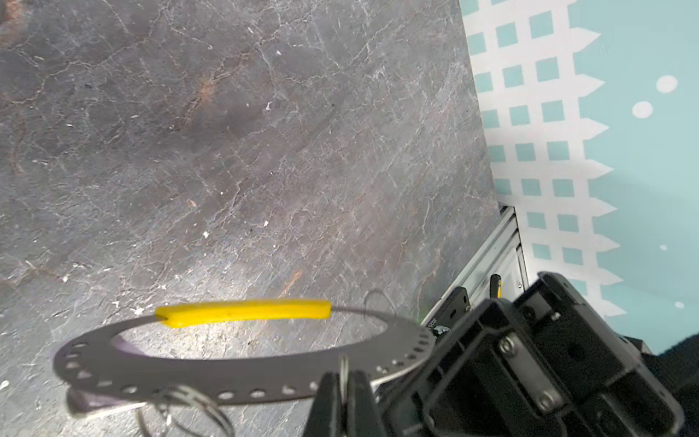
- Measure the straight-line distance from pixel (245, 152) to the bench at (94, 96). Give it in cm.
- approx 10.9 cm
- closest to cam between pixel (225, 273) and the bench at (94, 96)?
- Should be the bench at (94, 96).
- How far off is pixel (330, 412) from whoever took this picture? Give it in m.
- The depth is 0.081 m.
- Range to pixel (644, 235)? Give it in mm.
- Roughly 554 mm.
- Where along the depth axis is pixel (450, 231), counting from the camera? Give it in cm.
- Roughly 53.0 cm from the viewpoint.
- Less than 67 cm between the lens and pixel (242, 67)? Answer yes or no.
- Yes.
